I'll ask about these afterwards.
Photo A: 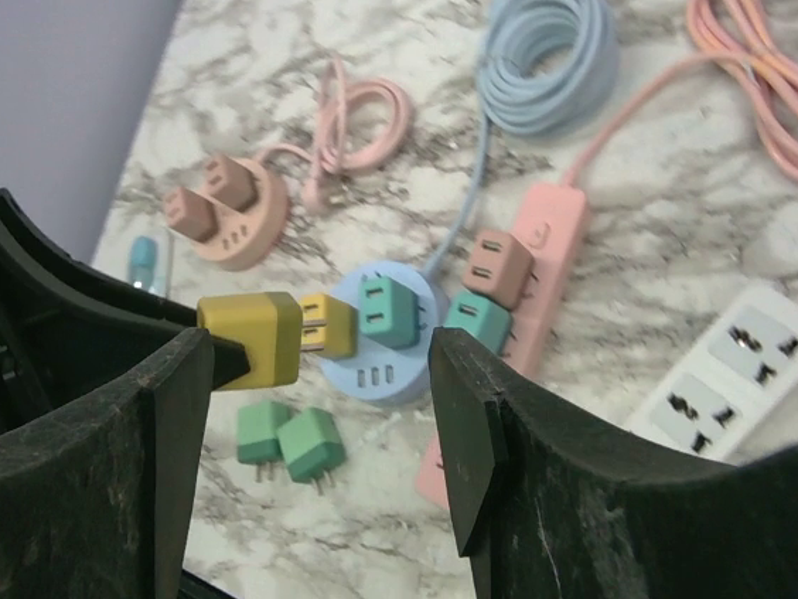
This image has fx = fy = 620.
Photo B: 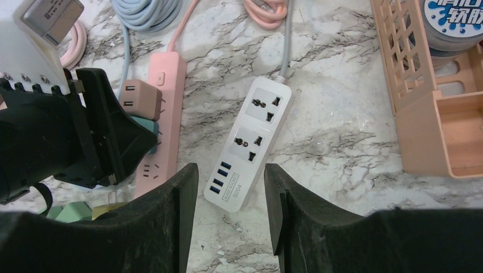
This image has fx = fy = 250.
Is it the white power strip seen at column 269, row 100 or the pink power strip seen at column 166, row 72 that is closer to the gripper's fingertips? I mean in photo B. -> the white power strip
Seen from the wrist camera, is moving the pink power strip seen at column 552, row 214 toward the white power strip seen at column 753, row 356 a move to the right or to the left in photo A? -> right
